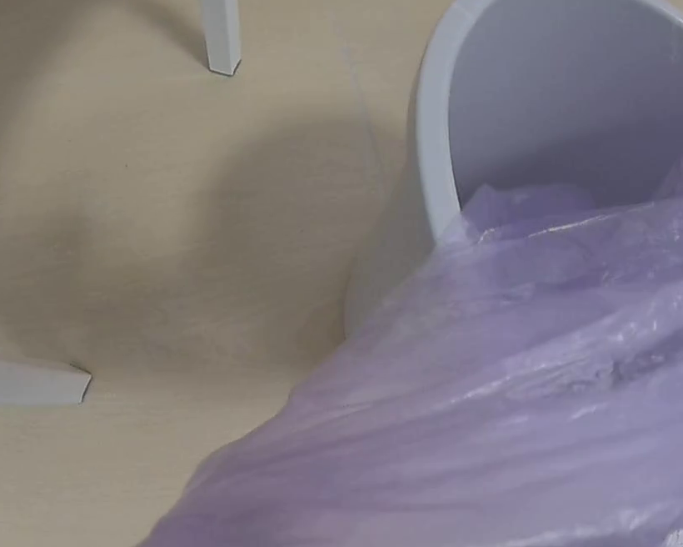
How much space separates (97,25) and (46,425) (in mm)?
425

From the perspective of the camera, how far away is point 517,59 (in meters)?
0.198

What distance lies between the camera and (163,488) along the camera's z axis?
0.286 m

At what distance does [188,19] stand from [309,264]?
30.5cm

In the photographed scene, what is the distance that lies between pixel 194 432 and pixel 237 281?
0.125 metres

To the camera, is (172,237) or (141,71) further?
(141,71)

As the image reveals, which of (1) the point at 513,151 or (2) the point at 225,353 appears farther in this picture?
(2) the point at 225,353

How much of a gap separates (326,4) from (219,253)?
316 millimetres

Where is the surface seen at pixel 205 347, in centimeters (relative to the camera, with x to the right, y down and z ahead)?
(-10.4, 5.8, 32.2)

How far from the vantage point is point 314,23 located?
0.435 metres

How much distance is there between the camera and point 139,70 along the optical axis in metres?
0.382

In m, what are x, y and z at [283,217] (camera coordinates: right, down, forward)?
(-0.048, -0.048, 0.364)

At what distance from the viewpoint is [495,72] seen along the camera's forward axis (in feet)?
0.651

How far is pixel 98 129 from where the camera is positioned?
0.355 m

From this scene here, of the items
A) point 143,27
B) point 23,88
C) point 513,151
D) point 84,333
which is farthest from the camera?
point 143,27

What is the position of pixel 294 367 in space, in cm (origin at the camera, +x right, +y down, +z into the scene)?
(-3.5, 7.3, 33.2)

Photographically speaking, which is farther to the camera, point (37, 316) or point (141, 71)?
point (141, 71)

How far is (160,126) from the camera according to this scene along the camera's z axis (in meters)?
0.368

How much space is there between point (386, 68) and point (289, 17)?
0.393ft

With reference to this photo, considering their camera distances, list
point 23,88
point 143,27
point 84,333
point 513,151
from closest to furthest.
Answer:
point 513,151, point 84,333, point 23,88, point 143,27

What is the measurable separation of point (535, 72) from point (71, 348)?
368 mm

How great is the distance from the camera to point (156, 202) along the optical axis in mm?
346

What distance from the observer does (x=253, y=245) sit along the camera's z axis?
1.157 ft
